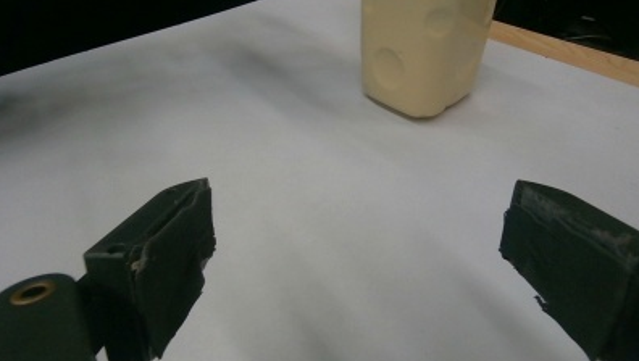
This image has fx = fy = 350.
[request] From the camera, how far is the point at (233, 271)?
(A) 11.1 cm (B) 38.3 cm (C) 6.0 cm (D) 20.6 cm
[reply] (D) 20.6 cm
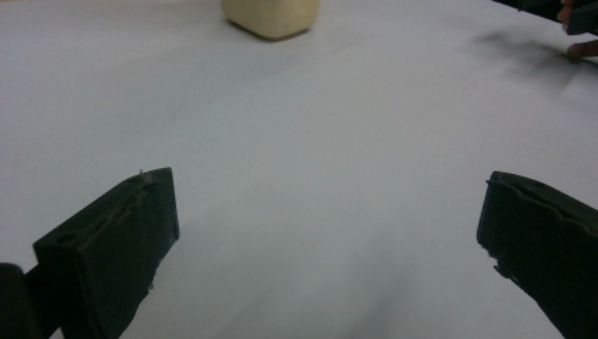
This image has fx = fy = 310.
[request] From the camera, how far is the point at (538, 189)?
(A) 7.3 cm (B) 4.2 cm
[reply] (A) 7.3 cm
